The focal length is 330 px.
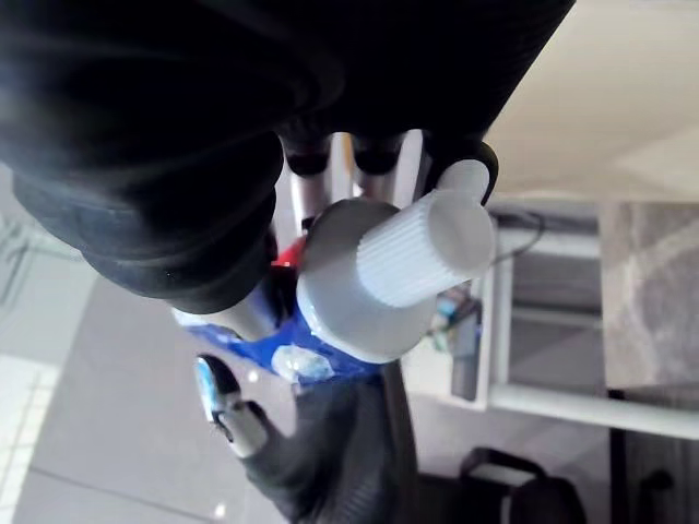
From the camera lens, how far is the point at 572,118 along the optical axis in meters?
0.181

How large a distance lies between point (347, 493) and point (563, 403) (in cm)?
78.8

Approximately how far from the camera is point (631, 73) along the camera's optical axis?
6.06 inches

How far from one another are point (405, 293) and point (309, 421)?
0.464 feet

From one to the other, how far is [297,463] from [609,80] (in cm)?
25.5

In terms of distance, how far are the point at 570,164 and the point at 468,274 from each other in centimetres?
15.6

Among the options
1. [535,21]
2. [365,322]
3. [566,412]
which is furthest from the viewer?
[566,412]

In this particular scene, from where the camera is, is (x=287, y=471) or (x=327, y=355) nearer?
(x=327, y=355)

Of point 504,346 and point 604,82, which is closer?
point 604,82

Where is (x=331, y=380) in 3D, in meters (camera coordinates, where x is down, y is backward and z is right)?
(0.042, -0.131, -0.003)

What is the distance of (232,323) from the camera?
3.20 inches

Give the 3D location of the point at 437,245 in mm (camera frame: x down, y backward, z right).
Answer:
(-5, -63, 18)

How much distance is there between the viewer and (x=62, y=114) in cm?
3.2

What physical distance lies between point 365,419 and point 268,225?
0.148 meters

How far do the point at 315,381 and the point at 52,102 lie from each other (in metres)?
0.117

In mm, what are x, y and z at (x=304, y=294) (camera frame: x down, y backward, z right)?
(5, -84, -9)

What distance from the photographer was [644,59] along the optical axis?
146mm

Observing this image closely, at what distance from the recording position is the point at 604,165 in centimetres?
16.3

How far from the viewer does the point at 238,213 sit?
0.051 meters

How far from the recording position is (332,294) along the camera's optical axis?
0.081 metres

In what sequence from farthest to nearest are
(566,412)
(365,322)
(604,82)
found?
(566,412)
(604,82)
(365,322)

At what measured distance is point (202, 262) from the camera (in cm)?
5.5

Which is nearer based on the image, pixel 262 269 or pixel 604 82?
pixel 262 269
